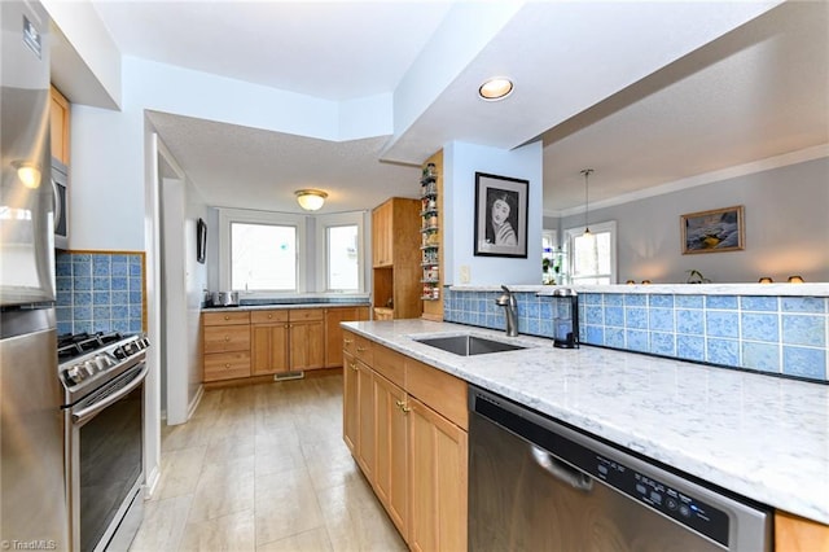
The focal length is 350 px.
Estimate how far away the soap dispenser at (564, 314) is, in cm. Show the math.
Edges: (566, 287), (566, 348)
Physical size ≈ 24.2 cm
Size in pixels = 348 - 287 = 61 px
Distance = focal length * physical size / size in pixels = 350 * 24.2 / 61 = 138.9 cm
